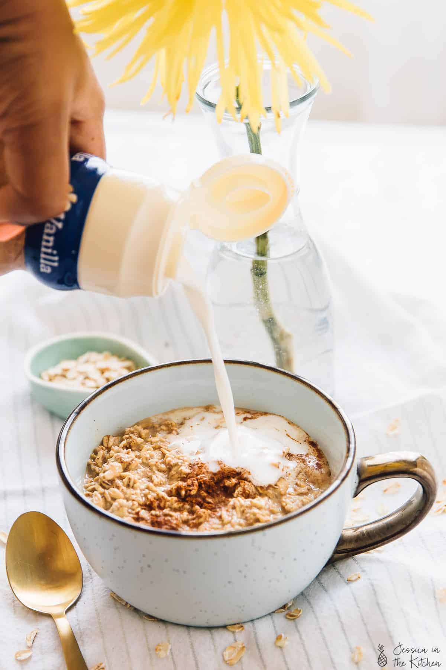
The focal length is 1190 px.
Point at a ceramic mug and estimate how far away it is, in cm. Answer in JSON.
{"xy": [239, 552], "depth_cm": 45.2}
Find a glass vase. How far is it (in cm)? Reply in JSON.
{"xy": [274, 260], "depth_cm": 58.3}
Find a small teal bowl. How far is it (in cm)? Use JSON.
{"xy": [75, 350], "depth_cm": 68.3}
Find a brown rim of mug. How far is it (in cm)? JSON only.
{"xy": [204, 533], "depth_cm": 44.8}
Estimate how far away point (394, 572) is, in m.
0.52
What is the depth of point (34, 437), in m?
0.62
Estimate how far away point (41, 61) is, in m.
0.44
